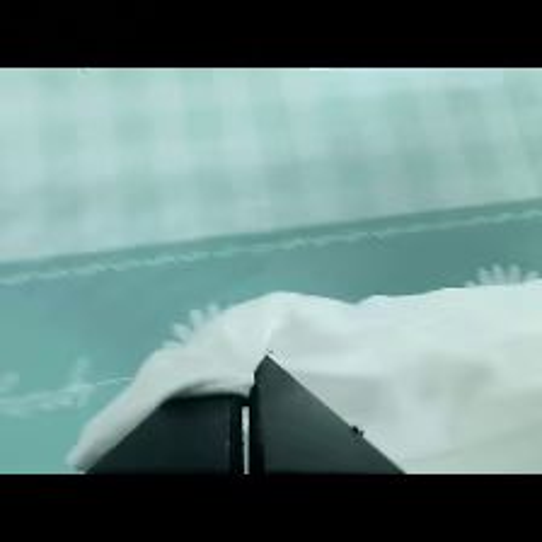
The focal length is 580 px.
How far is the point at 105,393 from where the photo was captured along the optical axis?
53.4 centimetres

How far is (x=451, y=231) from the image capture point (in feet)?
2.073

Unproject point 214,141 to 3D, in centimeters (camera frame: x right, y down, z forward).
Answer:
(-4.1, -14.8, 62.1)

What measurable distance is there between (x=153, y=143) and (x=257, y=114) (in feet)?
0.391

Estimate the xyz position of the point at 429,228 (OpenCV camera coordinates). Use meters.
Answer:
(0.191, -0.056, 0.628)

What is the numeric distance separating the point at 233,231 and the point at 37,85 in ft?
0.849

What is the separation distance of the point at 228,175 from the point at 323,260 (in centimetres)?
13.3

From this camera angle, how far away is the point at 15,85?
1.993 feet

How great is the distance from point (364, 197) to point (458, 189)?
0.366 feet

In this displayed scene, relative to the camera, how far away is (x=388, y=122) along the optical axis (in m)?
0.659

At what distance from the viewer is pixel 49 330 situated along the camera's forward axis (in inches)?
21.30

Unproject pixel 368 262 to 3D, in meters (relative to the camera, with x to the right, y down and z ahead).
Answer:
(0.121, -0.019, 0.606)

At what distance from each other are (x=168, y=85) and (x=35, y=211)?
0.655 feet

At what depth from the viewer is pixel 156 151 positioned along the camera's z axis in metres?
0.609

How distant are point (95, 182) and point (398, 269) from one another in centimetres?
32.4

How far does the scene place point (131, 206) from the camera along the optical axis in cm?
58.6

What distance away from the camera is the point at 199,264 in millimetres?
577

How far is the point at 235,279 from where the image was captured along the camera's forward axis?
0.578m
